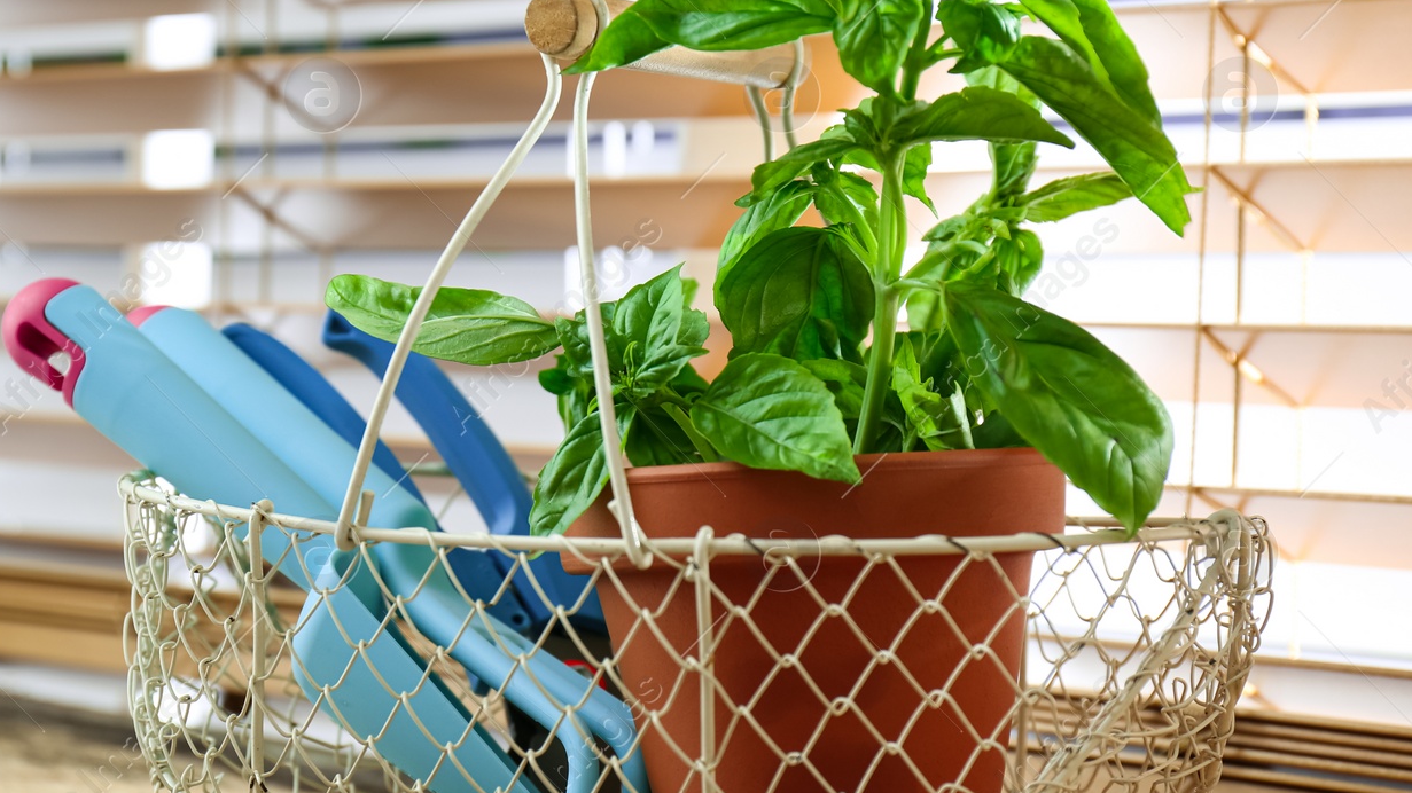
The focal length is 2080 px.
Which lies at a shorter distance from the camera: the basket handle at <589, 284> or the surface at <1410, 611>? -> The basket handle at <589, 284>, it seems.
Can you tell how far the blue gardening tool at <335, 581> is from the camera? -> Maybe 625 millimeters.
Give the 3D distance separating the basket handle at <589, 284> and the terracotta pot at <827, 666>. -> Approximately 123 millimeters.
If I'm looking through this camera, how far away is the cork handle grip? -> That's 561 millimeters.
